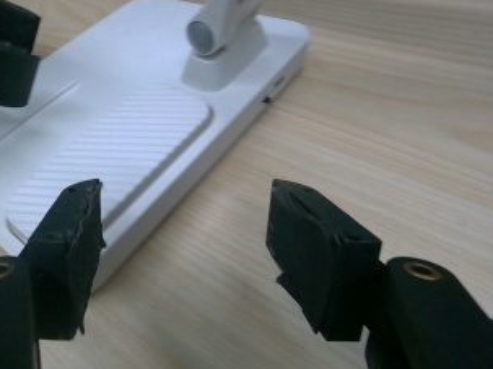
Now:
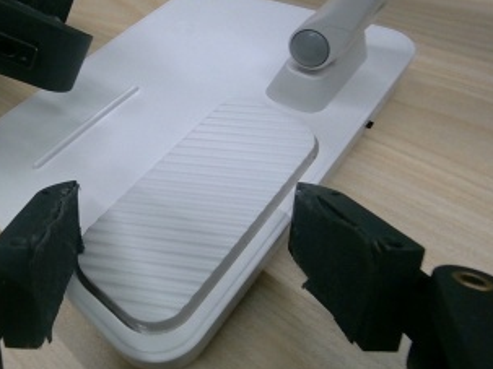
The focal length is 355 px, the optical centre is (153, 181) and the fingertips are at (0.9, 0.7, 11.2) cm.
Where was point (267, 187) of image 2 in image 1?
[162, 149]
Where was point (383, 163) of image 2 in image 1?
[284, 126]
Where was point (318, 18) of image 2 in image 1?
[200, 11]
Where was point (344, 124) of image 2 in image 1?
[238, 97]
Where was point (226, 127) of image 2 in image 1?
[138, 107]
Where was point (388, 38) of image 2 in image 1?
[285, 27]
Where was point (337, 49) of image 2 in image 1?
[220, 36]
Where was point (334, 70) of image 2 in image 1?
[228, 55]
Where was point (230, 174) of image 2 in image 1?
[134, 141]
